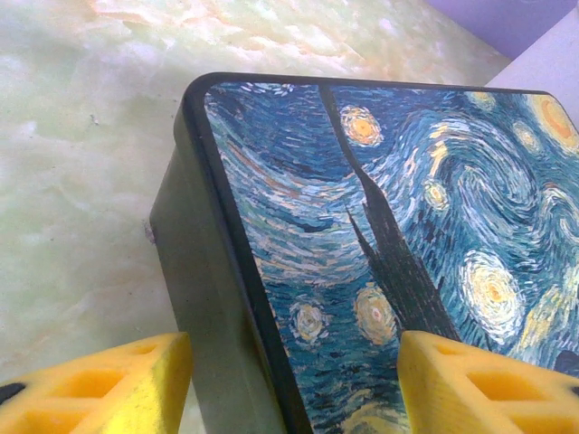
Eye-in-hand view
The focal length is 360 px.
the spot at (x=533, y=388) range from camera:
6 centimetres
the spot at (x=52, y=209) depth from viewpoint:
15 centimetres
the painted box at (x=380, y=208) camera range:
11 centimetres
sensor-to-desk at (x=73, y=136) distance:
16 centimetres
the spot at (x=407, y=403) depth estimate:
9 centimetres
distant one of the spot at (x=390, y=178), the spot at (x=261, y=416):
the spot at (x=390, y=178)
